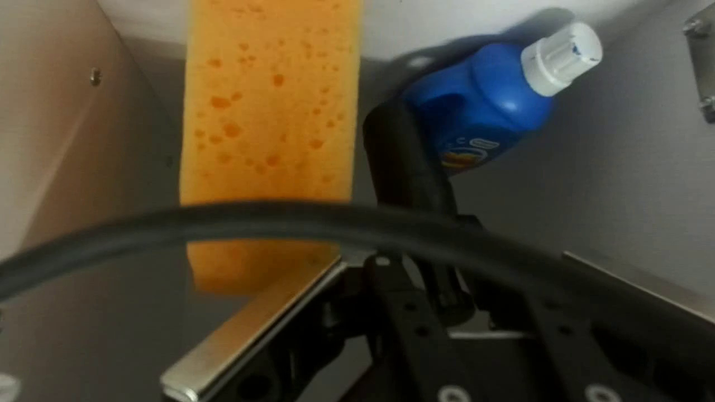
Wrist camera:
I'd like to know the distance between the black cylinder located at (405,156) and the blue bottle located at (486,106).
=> Approx. 47 mm
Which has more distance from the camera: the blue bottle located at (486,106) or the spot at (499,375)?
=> The blue bottle located at (486,106)
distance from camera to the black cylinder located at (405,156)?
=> Approx. 179 mm
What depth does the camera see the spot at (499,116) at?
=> Approx. 190 mm
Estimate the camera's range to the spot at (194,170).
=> Approx. 136 mm
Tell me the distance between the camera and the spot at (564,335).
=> Approx. 88 mm
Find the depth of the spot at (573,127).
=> Approx. 224 mm
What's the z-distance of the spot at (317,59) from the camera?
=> Approx. 141 mm
